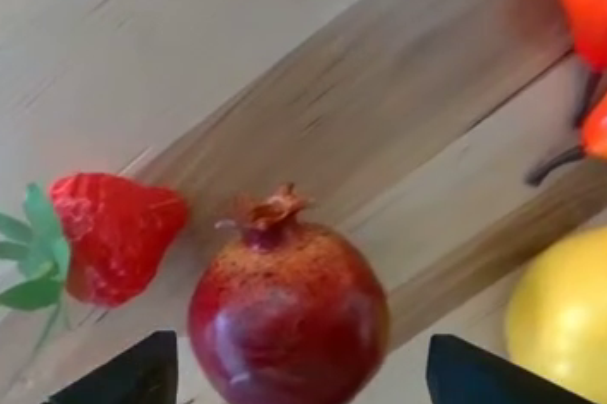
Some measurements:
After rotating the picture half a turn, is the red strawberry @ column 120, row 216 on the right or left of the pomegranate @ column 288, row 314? Right
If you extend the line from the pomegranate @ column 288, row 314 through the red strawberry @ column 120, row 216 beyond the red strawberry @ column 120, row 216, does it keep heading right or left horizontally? Left
